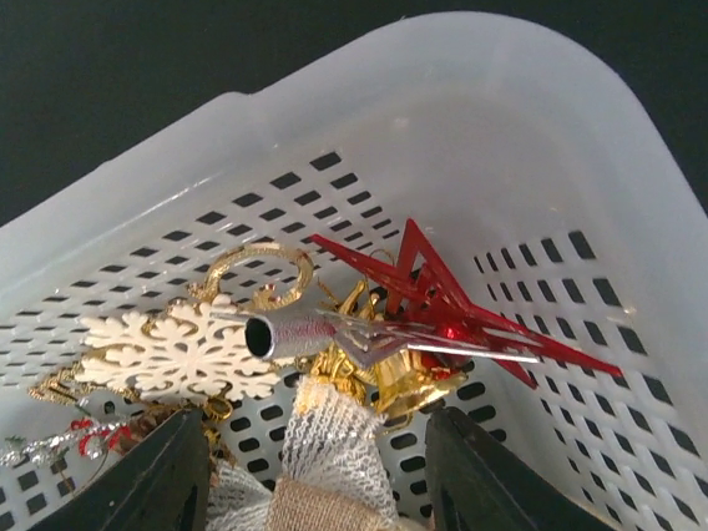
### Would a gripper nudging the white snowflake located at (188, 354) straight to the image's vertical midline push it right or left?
right

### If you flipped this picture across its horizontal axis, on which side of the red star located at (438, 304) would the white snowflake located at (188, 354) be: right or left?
left

